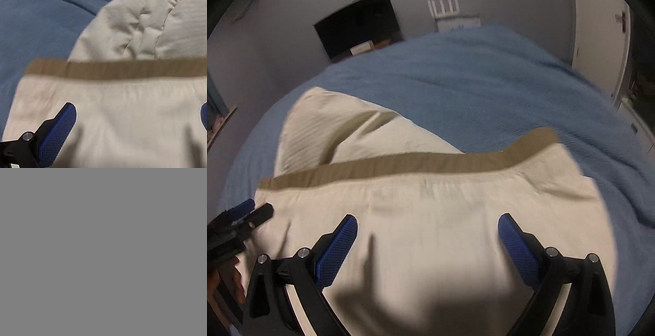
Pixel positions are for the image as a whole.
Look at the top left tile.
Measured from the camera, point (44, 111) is 15.7cm away.
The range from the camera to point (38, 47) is 25.1cm.
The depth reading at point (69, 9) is 28.7cm.
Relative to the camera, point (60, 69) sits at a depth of 18.3cm.
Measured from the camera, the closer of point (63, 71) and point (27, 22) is point (63, 71).
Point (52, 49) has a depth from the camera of 25.0cm.
